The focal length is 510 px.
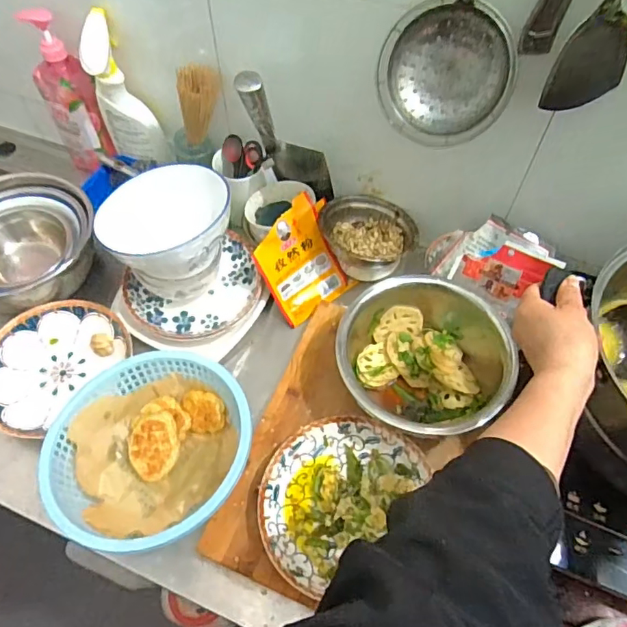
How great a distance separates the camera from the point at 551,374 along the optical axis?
1.287 ft

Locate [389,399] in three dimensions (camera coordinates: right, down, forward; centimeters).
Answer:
(10.0, 11.3, 67.6)

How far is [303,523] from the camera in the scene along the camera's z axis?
59.4 cm

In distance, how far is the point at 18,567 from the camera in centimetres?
131.9

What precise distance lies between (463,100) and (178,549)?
59.0 centimetres

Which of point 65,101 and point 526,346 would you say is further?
point 65,101

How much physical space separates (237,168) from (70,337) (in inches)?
14.19

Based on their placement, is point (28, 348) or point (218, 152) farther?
point (218, 152)

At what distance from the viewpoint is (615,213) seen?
682 mm

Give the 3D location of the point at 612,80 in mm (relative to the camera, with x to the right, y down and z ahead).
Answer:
(306, -238, 525)

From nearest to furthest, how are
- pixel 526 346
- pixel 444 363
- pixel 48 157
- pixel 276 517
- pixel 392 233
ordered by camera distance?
1. pixel 526 346
2. pixel 276 517
3. pixel 444 363
4. pixel 392 233
5. pixel 48 157

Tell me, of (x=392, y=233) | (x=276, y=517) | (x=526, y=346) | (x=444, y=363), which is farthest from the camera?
(x=392, y=233)

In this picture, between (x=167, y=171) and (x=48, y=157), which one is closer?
(x=167, y=171)

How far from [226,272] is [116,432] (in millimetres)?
283

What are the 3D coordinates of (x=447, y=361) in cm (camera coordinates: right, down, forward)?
(17.7, 6.3, 67.8)

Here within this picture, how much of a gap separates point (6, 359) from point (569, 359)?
27.99 inches

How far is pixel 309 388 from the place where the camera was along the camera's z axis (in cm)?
70.5

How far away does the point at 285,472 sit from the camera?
61.7 centimetres

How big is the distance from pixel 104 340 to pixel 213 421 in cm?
20.7

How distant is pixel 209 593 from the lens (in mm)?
597

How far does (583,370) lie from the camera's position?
16.02 inches

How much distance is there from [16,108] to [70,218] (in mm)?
459

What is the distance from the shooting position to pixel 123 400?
2.203 ft
